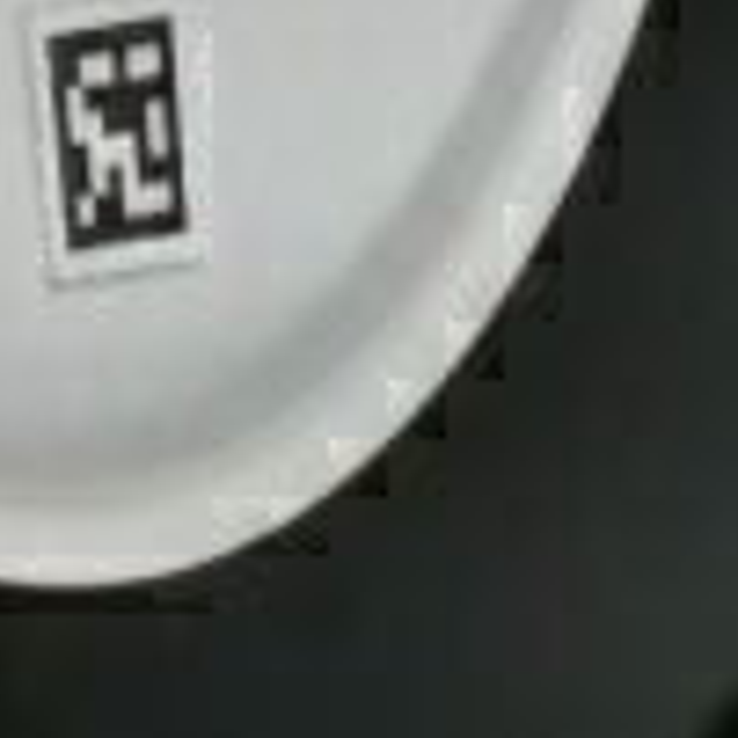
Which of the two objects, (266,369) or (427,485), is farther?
(427,485)

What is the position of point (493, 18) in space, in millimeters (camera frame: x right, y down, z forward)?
(17, -27, 160)

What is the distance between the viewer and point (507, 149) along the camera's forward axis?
0.155m

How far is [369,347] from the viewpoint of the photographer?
6.27 inches

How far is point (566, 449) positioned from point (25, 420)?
0.090 metres

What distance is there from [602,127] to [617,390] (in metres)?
0.026

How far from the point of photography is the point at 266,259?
0.170 metres

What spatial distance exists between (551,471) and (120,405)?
0.246ft

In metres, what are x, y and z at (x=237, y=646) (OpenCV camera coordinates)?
(-0.023, 0.028, 0.202)

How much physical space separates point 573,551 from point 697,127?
46 mm

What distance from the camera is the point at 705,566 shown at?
20.5 cm

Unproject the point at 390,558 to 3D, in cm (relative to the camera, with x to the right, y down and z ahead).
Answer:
(0.4, 1.9, 20.2)

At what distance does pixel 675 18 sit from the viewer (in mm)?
190

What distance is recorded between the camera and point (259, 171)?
170mm

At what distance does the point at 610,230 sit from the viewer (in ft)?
0.639

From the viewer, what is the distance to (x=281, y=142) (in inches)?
6.68

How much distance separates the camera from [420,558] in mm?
202

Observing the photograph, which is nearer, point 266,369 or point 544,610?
point 266,369

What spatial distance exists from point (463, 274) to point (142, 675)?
80 millimetres

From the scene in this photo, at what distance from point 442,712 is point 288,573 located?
1.24 inches

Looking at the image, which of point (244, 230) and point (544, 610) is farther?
point (544, 610)
